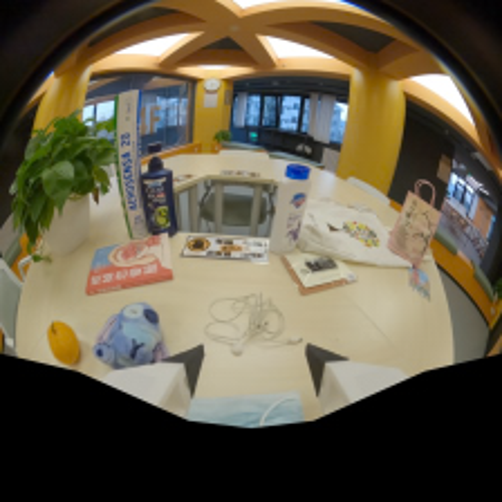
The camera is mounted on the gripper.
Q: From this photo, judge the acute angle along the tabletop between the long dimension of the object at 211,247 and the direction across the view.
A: ~4°
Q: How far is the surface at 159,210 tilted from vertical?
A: ~2°
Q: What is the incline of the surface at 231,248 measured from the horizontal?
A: ~0°
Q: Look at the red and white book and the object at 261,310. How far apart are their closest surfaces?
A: ~9.3cm
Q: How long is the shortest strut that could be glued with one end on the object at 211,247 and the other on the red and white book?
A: ~3.2cm
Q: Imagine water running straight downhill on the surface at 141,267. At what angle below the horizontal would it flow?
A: ~2°
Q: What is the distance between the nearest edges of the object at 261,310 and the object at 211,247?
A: ~10.5cm
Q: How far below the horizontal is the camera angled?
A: ~37°
